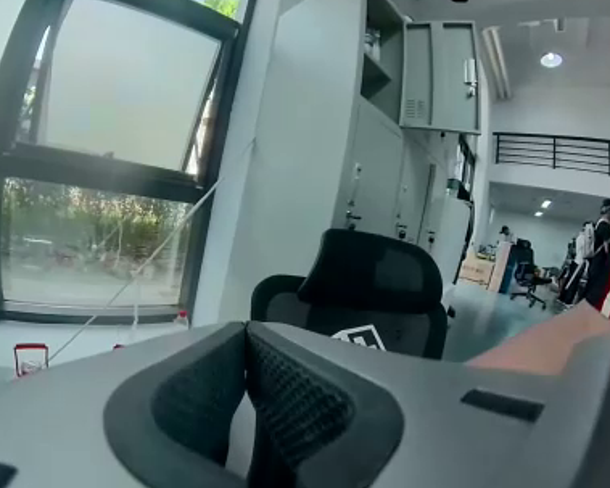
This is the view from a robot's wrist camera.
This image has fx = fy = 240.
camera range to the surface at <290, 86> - 28 inches
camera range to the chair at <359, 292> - 22 inches
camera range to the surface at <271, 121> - 31 inches
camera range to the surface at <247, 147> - 35 inches
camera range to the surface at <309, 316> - 22 inches
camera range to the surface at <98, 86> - 26 inches
